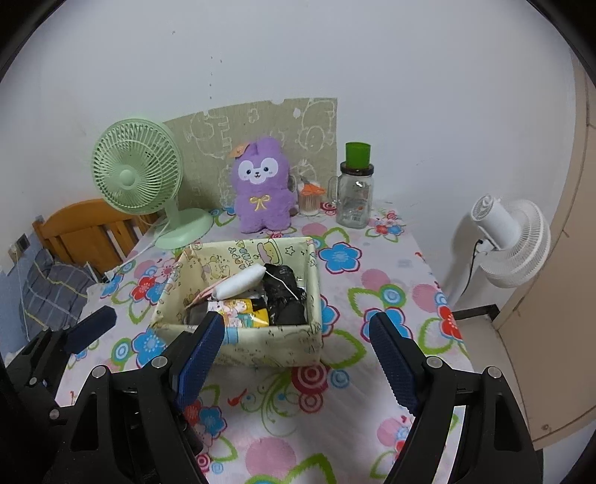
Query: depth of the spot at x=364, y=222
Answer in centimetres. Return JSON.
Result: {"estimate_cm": 49.6}
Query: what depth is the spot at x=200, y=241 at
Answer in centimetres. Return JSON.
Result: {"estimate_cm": 51.9}
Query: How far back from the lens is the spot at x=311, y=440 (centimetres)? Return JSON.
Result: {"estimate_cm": 19.8}
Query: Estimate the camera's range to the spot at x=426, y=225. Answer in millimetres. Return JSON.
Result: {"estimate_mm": 658}
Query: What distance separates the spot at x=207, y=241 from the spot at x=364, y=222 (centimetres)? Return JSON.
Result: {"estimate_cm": 36.6}
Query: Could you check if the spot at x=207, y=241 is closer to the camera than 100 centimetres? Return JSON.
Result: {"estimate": true}
